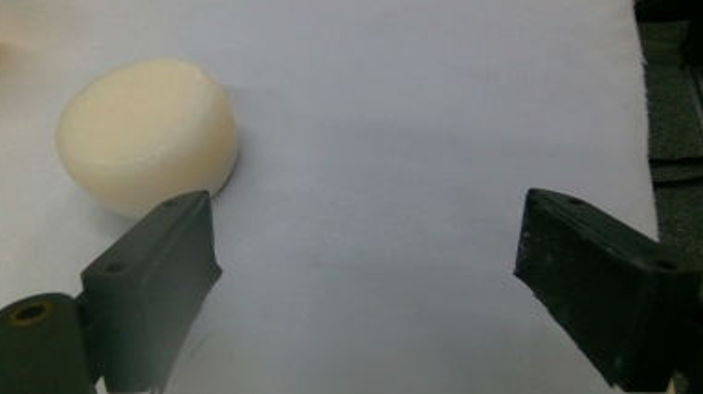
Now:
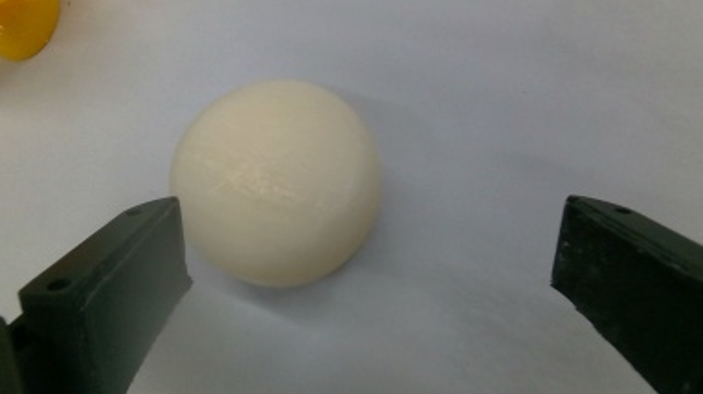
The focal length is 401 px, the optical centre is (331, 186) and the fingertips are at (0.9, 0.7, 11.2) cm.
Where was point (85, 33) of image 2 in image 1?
[4, 73]
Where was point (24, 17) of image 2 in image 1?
out of view
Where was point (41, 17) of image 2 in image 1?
out of view
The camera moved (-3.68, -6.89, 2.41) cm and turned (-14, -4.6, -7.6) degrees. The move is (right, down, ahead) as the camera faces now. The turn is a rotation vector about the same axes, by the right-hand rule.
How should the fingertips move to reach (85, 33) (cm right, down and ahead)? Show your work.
Match in image 1: (4, 73)
Lens distortion: small
Without the rotation = (4, 73) rotated by (14, 4.6, 7.6) degrees = (45, -76)
Parallax in y = -76 − 33 = -109 px
Pixels from centre = -76 − 186 = -262 px
Depth = (focal length × move down − pixels from centre × move ahead) / parallax = (401 × (-6.89) − (-262) × 2.41) / (-109) = (-2762.89 − (-631.42)) / (-109) = -2131.47 / (-109) = 19.6 cm
Right of the camera ≈ -12.2 cm
Down from the camera ≈ -7.5 cm
Offset = (right, down, depth) − fingertips = (-12.2, -7.5, 19.6) − (0.9, 0.7, 11.2) = (-13.1, -8.2, 8.4) cm
Between the fingers? no
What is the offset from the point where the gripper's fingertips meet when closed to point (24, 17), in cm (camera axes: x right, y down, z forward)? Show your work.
Match in image 1: out of view, so can't triangulate
Depth by eye ≈ 18.1 cm
Right of the camera ≈ -14.0 cm
Down from the camera ≈ -7.7 cm
Offset = (right, down, depth) − fingertips = (-14.0, -7.7, 18.1) − (0.9, 0.7, 11.2) = (-14.9, -8.4, 6.9) cm
Between the fingers? no
